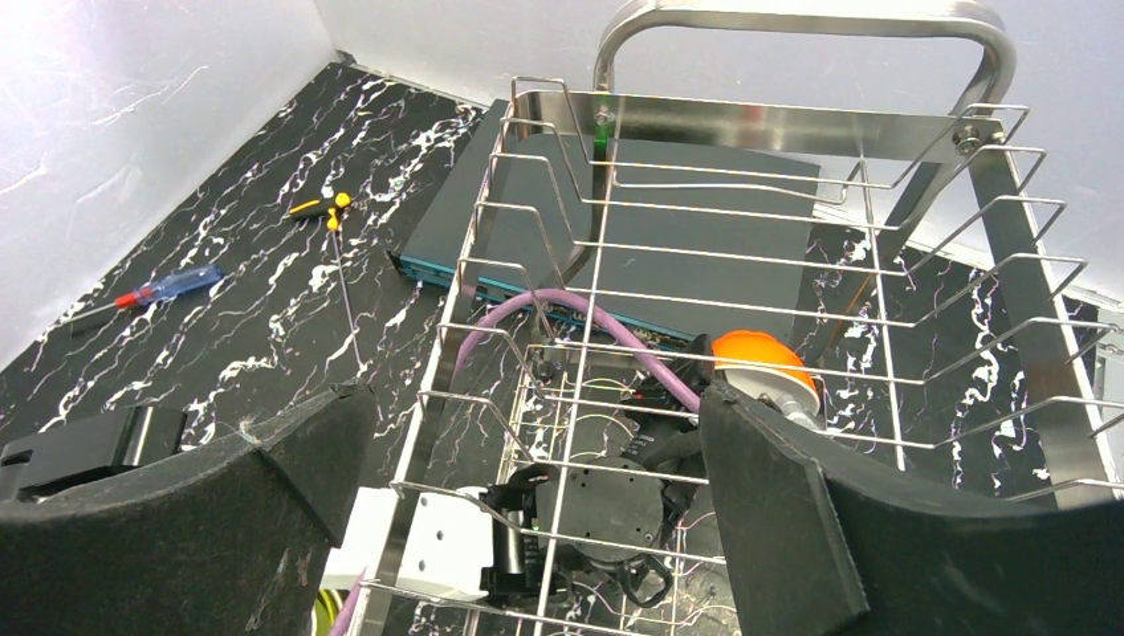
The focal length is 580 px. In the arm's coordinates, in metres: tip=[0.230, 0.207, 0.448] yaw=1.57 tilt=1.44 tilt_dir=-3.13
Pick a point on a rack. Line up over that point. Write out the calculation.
Rack: at (947, 146)
Spot straight below the gripper: (572, 545)
Offset right in the picture ≈ 0.202 m
Offset up in the picture ≈ 0.165 m
Picture right, in the arm's axes = (cos(yaw), sin(yaw)) = (cos(1.57), sin(1.57)) = (0.001, 1.000)
Picture up, in the arm's axes = (-sin(yaw), cos(yaw)) = (-1.000, 0.001)
Move = offset right × picture right + offset up × picture up = 0.202 × (0.001, 1.000) + 0.165 × (-1.000, 0.001) = (-0.165, 0.202) m
Target = tip + move = (0.230, 0.207) + (-0.165, 0.202) = (0.065, 0.409) m
Length of the move = √((-0.165)² + 0.202²) = 0.261 m
Lined up before the move (within 0.02 m)? 0.261 ≥ 0.02, so no
